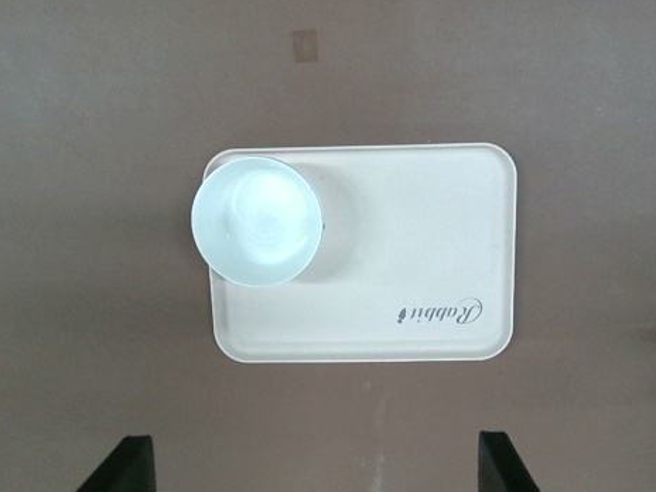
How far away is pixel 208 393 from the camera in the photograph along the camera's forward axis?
59.7 centimetres

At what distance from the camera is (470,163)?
526 millimetres

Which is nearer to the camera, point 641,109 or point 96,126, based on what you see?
point 641,109

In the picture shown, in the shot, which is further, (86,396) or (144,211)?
(86,396)

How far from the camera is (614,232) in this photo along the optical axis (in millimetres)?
528

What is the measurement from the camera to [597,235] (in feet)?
1.74

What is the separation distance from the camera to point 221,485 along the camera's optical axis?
61.7 centimetres

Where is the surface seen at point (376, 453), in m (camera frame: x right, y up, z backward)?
(0.053, -0.224, -0.595)

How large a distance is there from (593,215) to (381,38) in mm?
269

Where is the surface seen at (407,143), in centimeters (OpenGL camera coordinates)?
(7.8, 10.0, -52.9)

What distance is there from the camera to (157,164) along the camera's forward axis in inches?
21.79

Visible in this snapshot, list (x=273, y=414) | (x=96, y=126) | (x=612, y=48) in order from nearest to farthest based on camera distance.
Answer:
(x=612, y=48)
(x=96, y=126)
(x=273, y=414)

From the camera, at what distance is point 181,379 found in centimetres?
59.7

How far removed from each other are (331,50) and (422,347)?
310 millimetres

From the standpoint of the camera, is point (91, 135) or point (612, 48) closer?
point (612, 48)

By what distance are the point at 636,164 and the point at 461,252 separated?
18.9cm

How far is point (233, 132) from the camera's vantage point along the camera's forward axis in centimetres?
54.1

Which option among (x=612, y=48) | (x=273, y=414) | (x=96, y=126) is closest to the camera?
(x=612, y=48)

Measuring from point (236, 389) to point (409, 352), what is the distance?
0.618 ft

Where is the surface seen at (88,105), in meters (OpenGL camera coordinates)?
(-0.236, 0.139, -0.547)

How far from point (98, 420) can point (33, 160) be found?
28.7cm

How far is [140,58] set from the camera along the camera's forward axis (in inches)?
21.03

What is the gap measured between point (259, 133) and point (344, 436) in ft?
1.09
